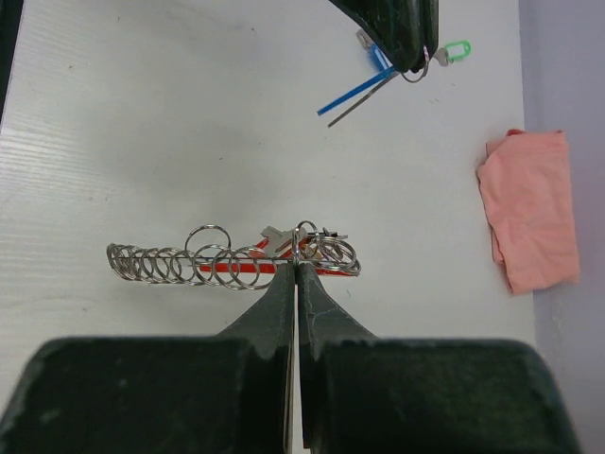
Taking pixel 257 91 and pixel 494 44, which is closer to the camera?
pixel 257 91

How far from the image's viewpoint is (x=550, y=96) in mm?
628

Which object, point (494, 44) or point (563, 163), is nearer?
point (563, 163)

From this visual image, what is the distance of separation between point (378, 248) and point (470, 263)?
0.17 metres

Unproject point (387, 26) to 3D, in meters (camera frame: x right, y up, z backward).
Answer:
(0.032, 0.075, -0.136)

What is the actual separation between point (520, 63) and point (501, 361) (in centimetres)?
78.5

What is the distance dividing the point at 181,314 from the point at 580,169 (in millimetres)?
628

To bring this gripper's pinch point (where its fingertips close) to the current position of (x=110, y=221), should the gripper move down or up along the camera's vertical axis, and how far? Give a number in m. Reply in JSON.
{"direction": "up", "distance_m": 0.022}

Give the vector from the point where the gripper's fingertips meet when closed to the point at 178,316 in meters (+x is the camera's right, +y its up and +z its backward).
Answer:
(-0.097, -0.053, -0.142)

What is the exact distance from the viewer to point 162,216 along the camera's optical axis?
0.964ft

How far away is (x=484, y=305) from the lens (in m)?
0.52

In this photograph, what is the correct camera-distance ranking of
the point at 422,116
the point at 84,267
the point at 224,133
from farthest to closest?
the point at 422,116, the point at 224,133, the point at 84,267

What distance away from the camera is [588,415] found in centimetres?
53.5

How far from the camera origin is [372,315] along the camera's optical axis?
401 millimetres

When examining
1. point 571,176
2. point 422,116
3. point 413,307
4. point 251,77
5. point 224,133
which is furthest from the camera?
point 571,176

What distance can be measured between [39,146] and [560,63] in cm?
75.7

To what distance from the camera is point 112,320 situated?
26.7 cm

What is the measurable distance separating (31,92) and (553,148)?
60.2cm

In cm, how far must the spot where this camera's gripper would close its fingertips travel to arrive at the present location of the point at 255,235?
19.1

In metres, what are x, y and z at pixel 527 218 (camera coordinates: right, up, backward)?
(0.326, 0.013, -0.531)

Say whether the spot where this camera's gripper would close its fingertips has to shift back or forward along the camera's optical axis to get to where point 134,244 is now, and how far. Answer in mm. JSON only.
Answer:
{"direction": "forward", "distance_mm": 130}

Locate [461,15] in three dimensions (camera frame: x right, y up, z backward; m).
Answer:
(0.247, 0.329, -0.565)

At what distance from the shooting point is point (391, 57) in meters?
0.14

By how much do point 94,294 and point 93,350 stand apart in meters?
0.27

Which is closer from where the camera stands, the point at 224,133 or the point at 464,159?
the point at 224,133

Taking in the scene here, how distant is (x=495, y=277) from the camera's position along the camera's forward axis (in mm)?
536

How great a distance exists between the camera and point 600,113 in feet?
1.85
